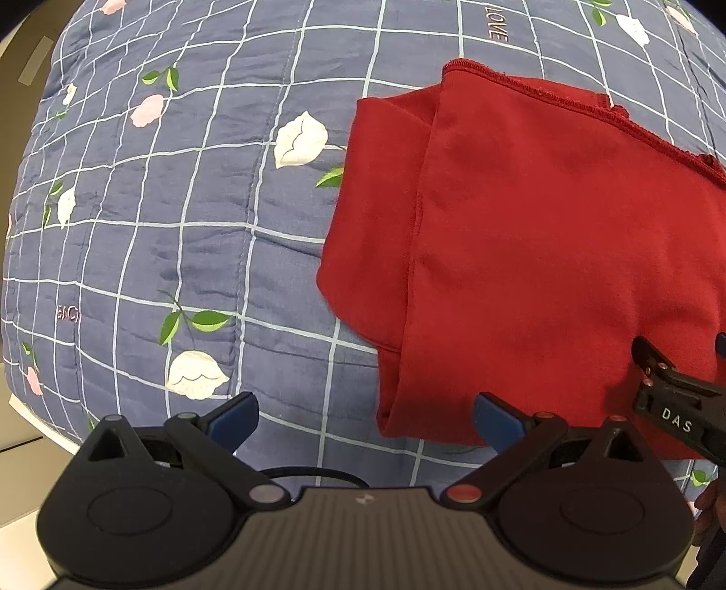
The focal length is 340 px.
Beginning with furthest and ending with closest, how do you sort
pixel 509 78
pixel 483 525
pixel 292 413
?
pixel 292 413
pixel 509 78
pixel 483 525

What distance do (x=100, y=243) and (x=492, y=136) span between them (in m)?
0.363

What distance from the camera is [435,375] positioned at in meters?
0.189

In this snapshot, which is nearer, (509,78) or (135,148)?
(509,78)

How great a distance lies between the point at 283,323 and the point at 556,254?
194 mm

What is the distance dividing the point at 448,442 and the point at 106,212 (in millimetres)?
378

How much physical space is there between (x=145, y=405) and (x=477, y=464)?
0.942 feet

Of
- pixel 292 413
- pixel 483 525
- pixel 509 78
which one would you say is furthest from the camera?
pixel 292 413

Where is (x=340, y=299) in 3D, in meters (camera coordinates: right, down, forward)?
(-0.015, -0.009, 0.200)

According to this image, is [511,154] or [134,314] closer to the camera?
[511,154]

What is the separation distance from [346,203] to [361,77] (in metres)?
0.122

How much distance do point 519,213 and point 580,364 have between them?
4.29 inches

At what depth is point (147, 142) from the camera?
0.831 feet

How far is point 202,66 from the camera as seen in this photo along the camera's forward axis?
242 mm

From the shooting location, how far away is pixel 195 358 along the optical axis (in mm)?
247

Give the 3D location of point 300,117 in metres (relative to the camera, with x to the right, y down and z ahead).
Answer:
(-0.051, -0.153, 0.227)

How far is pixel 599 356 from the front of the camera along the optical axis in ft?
0.626

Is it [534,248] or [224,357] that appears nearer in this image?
[534,248]

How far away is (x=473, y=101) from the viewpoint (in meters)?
0.174

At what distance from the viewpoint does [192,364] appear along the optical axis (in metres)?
0.247

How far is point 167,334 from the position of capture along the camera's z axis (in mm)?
249

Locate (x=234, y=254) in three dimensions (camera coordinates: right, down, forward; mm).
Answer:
(-99, -45, 239)

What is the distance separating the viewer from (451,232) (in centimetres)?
19.1
